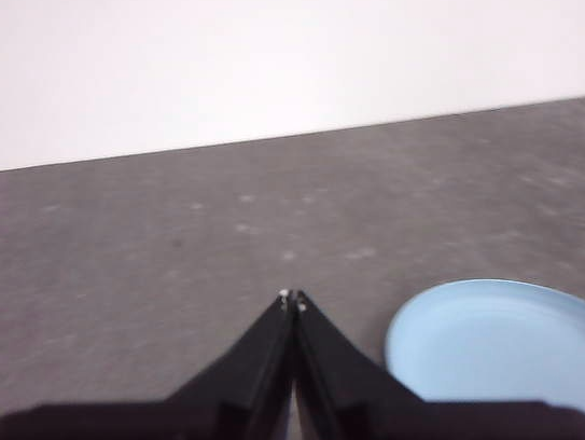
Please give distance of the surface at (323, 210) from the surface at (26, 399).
36.8 cm.
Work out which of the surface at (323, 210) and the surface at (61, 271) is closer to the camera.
The surface at (61, 271).
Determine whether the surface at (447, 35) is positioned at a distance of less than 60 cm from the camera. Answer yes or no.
No.
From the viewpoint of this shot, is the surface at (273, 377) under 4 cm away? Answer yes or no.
No.
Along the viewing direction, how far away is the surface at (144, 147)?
78.4 cm.
